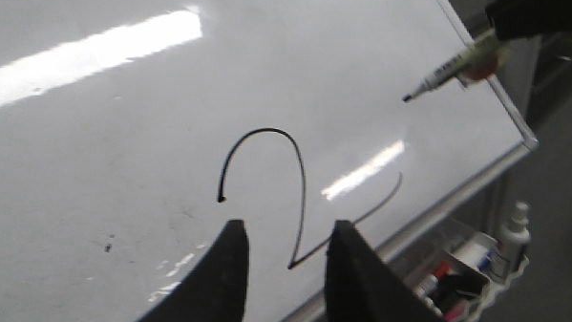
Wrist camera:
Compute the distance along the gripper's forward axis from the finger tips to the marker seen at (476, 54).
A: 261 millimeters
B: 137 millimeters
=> A: 261 millimeters
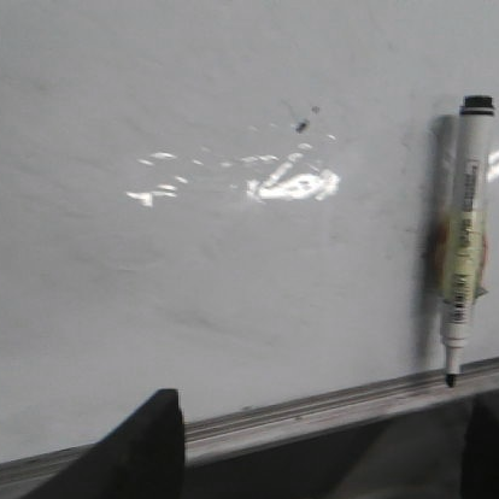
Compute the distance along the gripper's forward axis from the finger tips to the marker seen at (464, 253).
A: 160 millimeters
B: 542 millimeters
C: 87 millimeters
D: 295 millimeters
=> A: 160 millimeters
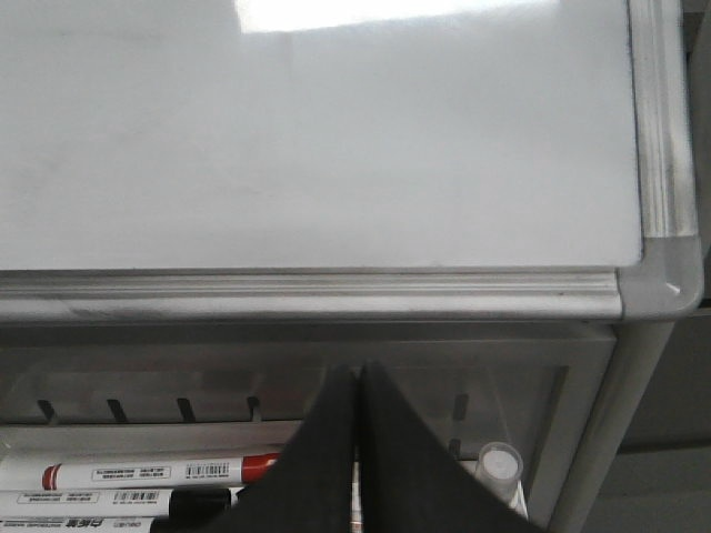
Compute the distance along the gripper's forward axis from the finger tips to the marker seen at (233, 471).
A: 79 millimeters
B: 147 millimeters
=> B: 147 millimeters
